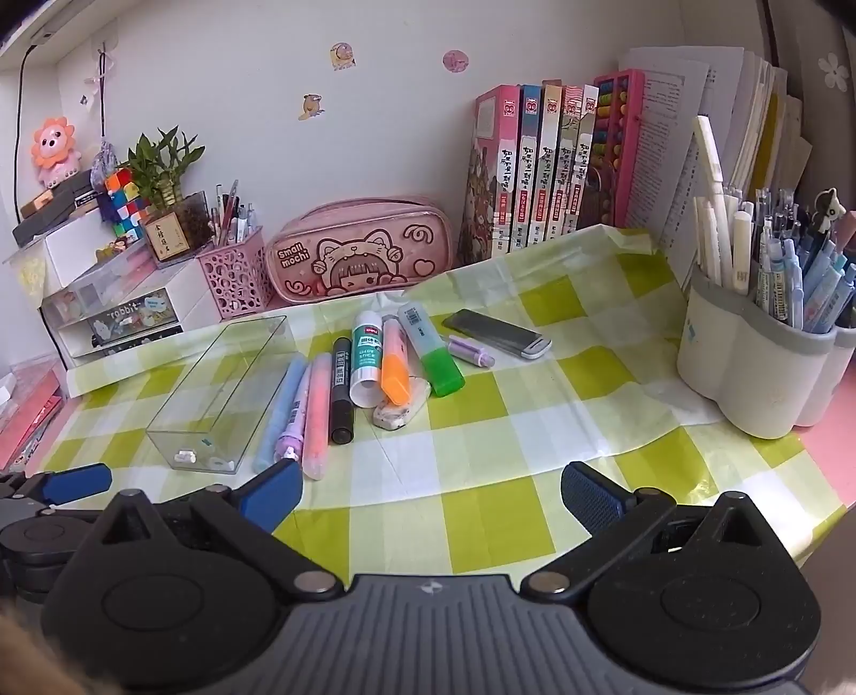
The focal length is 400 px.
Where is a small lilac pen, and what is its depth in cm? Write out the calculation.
Location: (461, 348)
Endpoints: (447, 342), (495, 363)
Apparent span = √((495 − 447)² + (363 − 342)²) = 52 px
Actual span ≈ 4.6 cm
Distance = focal length × actual span / apparent span = 400 × 4.6 / 52 = 35.4 cm
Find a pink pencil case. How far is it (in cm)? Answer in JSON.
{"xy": [361, 245], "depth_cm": 43.9}
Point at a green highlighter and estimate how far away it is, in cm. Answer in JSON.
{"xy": [444, 375], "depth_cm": 30.8}
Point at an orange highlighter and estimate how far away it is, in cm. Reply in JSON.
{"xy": [394, 368], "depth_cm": 29.8}
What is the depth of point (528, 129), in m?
0.307
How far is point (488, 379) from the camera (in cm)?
31.9
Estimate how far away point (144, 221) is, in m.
0.401
